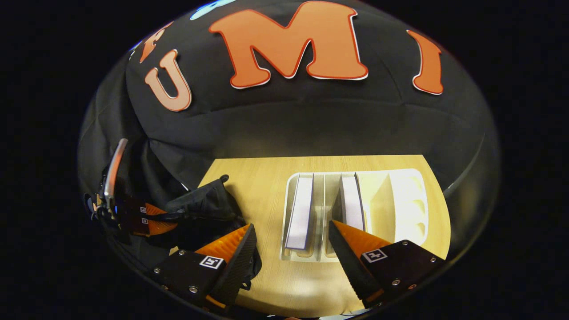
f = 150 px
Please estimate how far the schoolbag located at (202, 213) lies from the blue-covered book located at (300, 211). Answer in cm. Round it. 36 cm
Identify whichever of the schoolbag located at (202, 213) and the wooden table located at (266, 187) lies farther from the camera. the wooden table
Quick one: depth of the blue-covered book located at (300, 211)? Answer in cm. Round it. 22 cm
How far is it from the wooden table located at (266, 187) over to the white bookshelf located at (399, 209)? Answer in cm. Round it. 46 cm
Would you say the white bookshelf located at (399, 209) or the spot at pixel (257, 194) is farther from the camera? the spot at pixel (257, 194)
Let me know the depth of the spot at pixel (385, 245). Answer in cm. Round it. 7 cm
